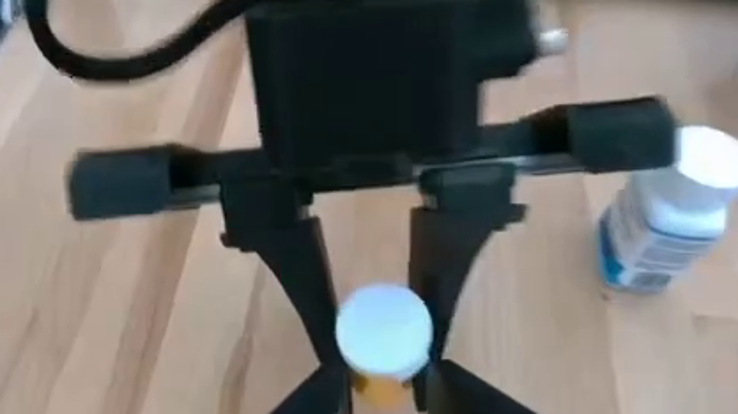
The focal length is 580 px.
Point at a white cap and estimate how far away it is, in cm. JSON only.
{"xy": [384, 324], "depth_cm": 15.9}
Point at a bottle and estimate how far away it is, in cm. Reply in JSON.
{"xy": [664, 222], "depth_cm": 27.2}
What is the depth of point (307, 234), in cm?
17.3
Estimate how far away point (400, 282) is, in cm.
31.9
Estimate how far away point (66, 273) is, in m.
0.32
